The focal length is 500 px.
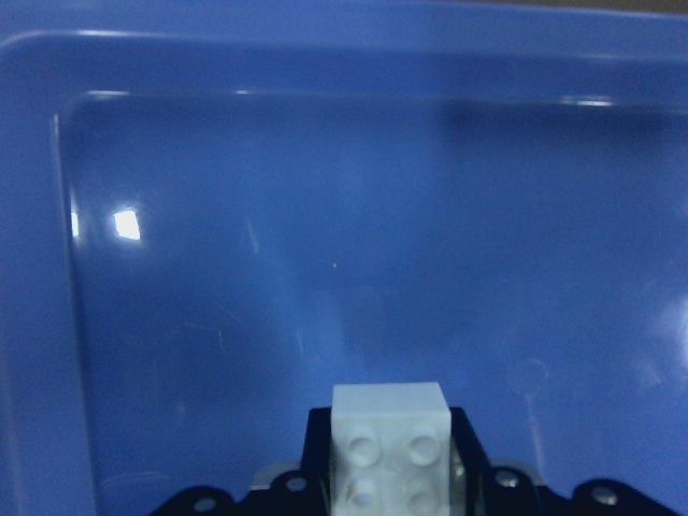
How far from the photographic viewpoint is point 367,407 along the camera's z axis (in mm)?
137

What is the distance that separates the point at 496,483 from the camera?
11.1 centimetres

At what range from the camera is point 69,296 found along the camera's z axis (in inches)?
6.76

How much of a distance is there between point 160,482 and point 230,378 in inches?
2.02

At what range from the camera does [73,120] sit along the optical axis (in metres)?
0.163

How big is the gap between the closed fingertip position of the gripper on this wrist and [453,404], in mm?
54

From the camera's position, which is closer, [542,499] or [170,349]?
[542,499]

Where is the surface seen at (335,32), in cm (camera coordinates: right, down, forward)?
(-0.3, -6.5, 14.1)

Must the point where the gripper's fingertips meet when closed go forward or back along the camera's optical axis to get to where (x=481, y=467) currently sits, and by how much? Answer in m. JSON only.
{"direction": "back", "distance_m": 0.039}

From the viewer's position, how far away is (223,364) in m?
0.190

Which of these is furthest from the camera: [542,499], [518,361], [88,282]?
[518,361]

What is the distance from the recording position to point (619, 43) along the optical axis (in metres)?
0.150

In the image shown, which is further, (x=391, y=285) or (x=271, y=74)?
(x=391, y=285)

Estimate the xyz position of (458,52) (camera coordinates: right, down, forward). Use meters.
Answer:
(0.033, -0.061, 0.146)

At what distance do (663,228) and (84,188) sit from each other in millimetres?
219

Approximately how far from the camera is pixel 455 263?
19.2 cm

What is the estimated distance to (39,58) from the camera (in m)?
0.137

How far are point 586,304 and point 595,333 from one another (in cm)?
1.4

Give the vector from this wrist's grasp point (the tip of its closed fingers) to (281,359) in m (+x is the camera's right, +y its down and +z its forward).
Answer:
(-0.038, -0.019, 0.032)

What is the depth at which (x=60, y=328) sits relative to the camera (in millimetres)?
169

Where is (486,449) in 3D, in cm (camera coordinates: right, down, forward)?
(5.9, 8.0, 21.1)

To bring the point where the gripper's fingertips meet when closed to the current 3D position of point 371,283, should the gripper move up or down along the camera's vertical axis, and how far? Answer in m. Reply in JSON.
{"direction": "up", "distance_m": 0.049}

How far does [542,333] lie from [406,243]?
6.9 centimetres

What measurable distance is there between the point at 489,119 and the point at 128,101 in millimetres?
126

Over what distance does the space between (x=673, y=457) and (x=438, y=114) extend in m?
0.188

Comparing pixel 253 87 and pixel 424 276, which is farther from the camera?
pixel 424 276

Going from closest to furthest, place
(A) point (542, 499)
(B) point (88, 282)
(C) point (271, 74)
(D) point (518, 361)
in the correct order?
(A) point (542, 499) < (C) point (271, 74) < (B) point (88, 282) < (D) point (518, 361)
